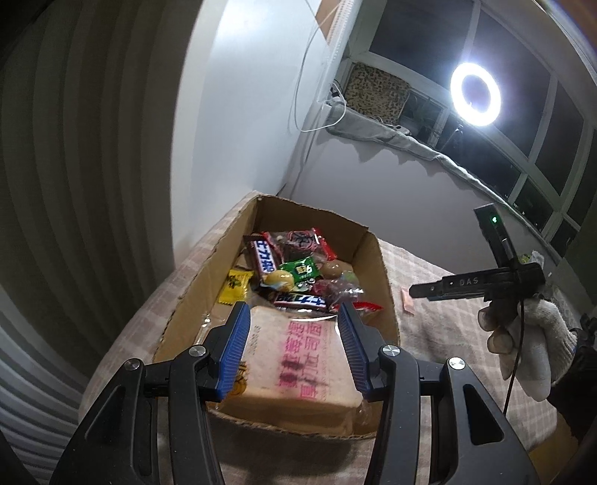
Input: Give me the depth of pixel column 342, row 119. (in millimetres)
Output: approximately 661 mm
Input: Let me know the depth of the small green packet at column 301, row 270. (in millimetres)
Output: approximately 253 mm
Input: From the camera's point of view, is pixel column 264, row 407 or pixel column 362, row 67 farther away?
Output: pixel column 362, row 67
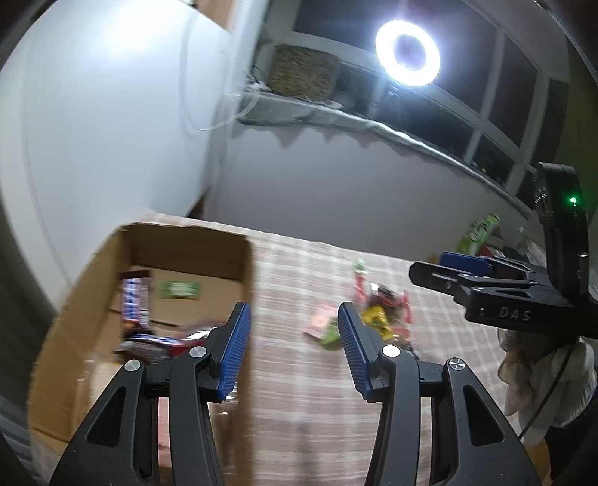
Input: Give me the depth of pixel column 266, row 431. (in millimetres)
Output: approximately 146 mm
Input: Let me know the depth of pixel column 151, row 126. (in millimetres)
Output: approximately 289 mm
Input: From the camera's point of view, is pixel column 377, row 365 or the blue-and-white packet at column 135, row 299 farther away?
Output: the blue-and-white packet at column 135, row 299
